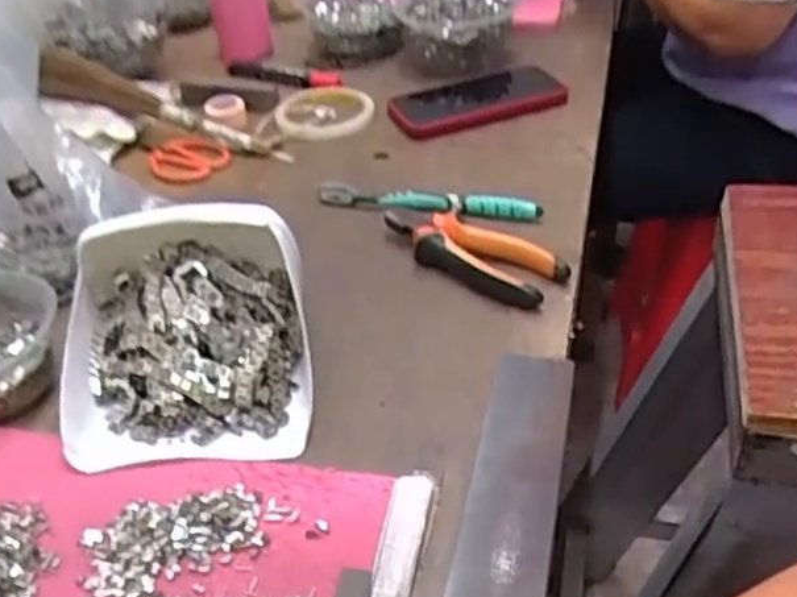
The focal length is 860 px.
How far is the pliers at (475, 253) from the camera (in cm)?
64.6
